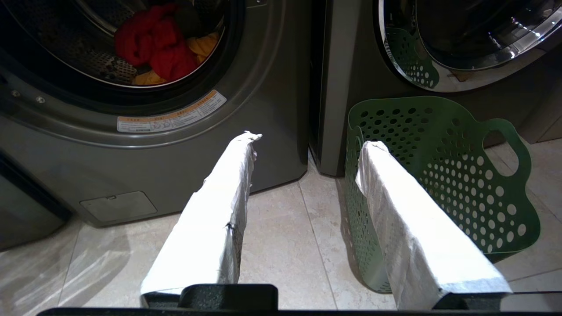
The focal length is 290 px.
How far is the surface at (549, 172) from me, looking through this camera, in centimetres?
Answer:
86.0 cm
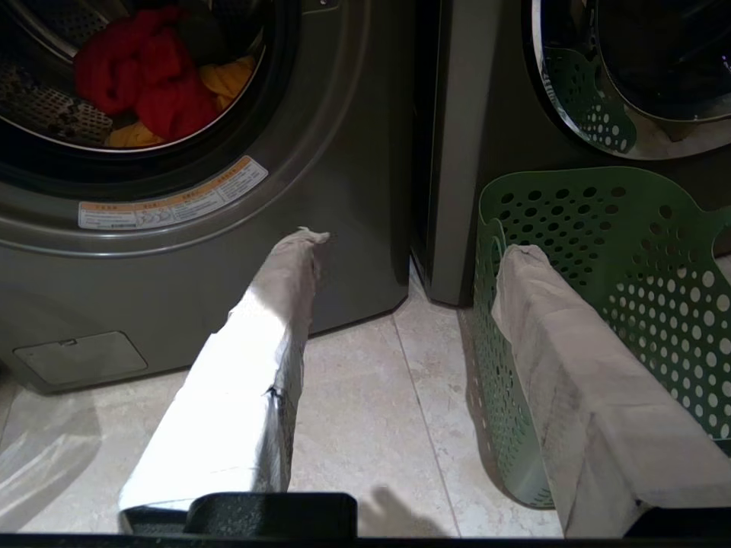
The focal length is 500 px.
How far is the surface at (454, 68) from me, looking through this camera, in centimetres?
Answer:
56.9 cm
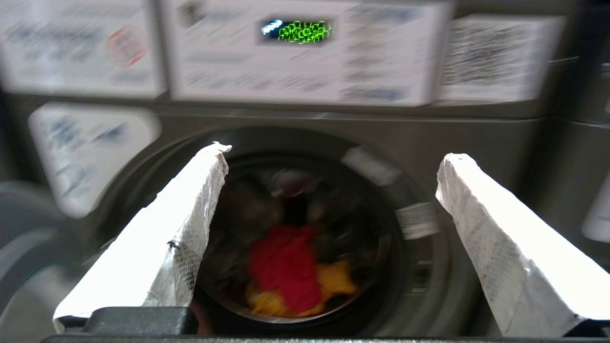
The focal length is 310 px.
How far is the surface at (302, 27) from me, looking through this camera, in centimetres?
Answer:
31.8 cm
